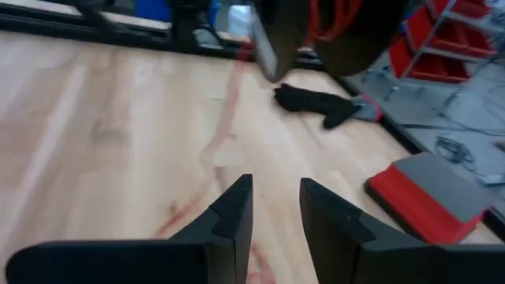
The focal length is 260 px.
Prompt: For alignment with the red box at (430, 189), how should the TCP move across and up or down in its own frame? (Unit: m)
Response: right by 0.193, down by 0.097

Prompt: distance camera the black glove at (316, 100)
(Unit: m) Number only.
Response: 0.487

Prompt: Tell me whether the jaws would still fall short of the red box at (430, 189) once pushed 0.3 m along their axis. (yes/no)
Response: no

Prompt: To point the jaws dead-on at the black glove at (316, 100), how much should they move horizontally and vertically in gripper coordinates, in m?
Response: right by 0.109, down by 0.039

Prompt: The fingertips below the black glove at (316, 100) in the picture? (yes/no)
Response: yes

